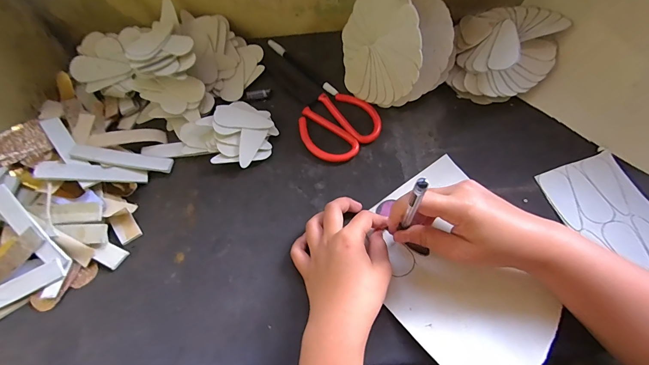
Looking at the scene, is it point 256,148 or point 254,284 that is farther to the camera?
point 256,148

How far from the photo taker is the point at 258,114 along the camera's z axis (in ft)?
1.31

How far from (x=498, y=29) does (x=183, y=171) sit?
16.78 inches

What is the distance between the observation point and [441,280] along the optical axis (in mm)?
315

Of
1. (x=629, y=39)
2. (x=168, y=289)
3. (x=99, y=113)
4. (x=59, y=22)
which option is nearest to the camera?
(x=168, y=289)

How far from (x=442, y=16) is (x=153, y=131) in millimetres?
382

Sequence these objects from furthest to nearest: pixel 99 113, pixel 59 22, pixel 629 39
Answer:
pixel 59 22
pixel 99 113
pixel 629 39

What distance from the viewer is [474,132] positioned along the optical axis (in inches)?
15.78

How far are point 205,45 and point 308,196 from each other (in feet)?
0.83

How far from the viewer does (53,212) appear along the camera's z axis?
34.3cm

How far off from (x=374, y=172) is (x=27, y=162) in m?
0.39

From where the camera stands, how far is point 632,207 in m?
0.34

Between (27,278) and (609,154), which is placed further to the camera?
(609,154)

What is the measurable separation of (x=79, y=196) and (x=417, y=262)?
1.227ft

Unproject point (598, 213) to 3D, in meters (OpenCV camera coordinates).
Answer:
(0.291, 0.033, 0.339)

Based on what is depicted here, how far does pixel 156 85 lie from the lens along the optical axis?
401 mm

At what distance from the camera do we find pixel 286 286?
1.074 feet

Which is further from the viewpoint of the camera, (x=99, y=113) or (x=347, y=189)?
(x=99, y=113)

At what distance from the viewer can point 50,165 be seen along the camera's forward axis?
35.2 cm

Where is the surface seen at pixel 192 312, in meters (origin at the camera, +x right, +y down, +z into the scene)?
(-0.127, 0.125, 0.307)

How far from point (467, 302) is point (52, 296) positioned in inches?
15.97

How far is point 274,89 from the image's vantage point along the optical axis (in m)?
0.44

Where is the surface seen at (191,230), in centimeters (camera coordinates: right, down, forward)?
(-14.7, 5.3, 35.3)
